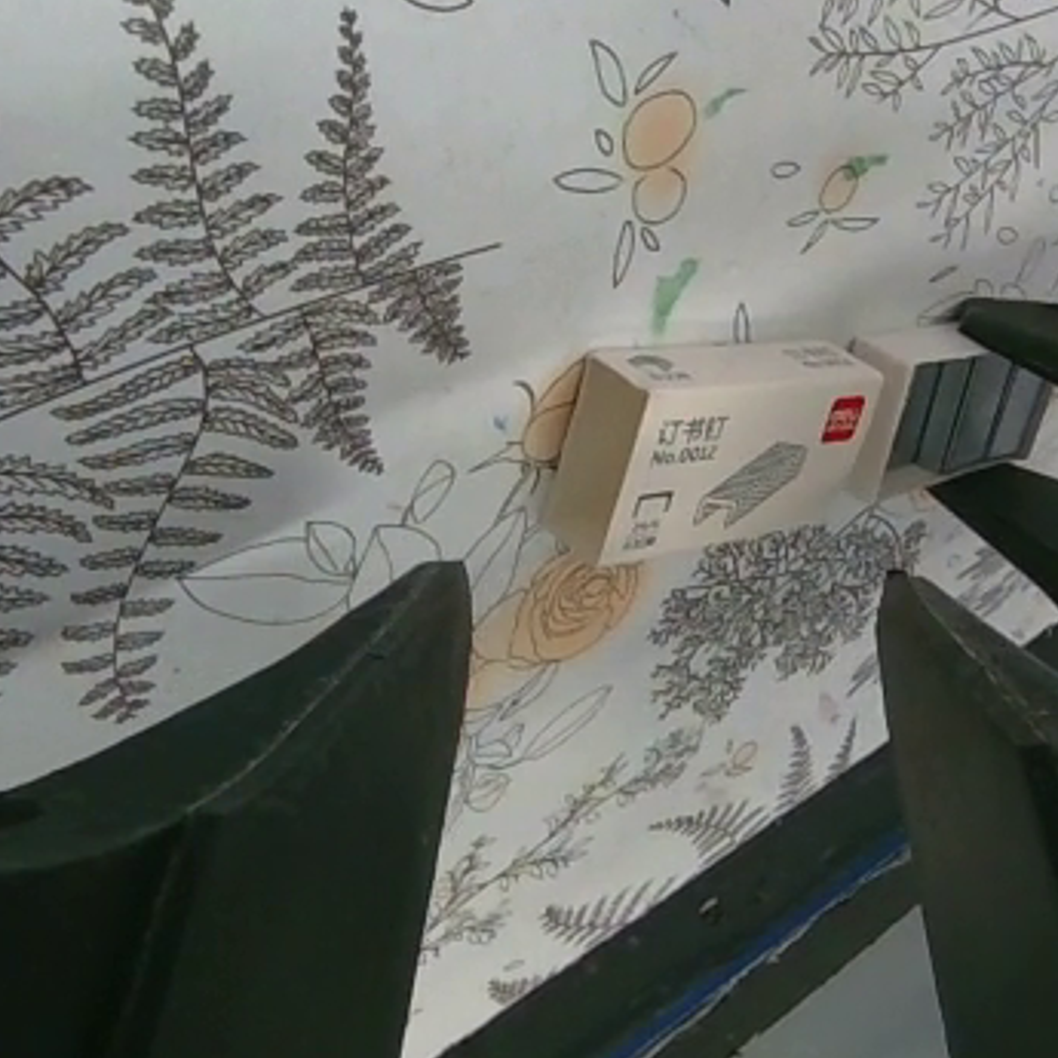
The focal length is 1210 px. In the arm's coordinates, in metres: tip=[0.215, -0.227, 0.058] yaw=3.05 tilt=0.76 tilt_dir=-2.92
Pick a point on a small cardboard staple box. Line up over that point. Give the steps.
Small cardboard staple box: at (697, 446)
Where the gripper would land: (484, 444)
Error right in the image ~ 0.027 m
Error up in the image ~ -0.005 m
Image right, in the arm's axes = (cos(yaw), sin(yaw)) = (cos(3.05), sin(3.05)) = (-0.996, 0.091)
Image up, in the arm's axes = (-sin(yaw), cos(yaw)) = (-0.091, -0.996)
Move = error right * image right + error up * image up = 0.027 * (-0.996, 0.091) + (-0.005) * (-0.091, -0.996) = (-0.026, 0.007) m
New position = tip + move = (0.215, -0.227) + (-0.026, 0.007) = (0.189, -0.220) m
Distance to move = sqrt((-0.026)**2 + 0.007**2) = 0.027 m
Lined up already (within 0.02 m)? 0.027 >= 0.02, so no
